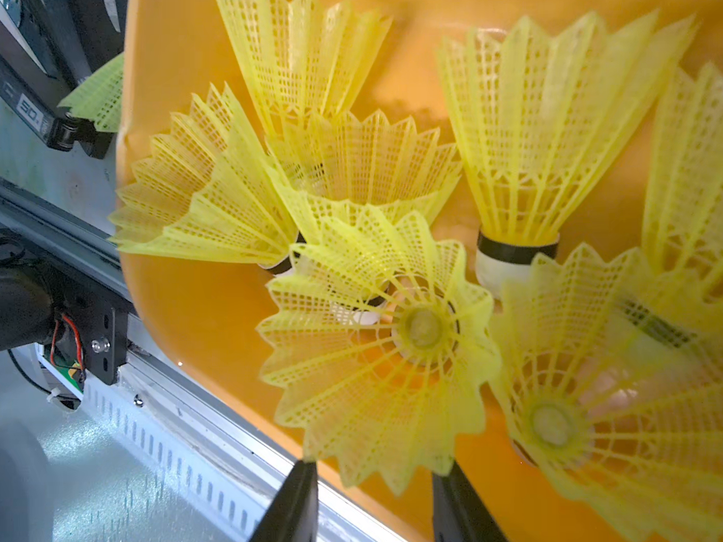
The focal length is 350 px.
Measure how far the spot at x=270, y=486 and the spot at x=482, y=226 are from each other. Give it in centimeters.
My estimate is 20.0 cm.
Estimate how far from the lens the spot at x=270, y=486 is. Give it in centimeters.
Around 22.0 cm.
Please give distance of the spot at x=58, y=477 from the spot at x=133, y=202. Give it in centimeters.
I'd say 39.6 cm.
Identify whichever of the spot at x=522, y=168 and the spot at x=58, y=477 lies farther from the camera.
I'd go with the spot at x=58, y=477.
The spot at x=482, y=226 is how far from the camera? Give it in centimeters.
The spot at x=482, y=226 sits about 11.8 cm away.
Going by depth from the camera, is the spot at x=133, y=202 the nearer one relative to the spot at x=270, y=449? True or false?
true
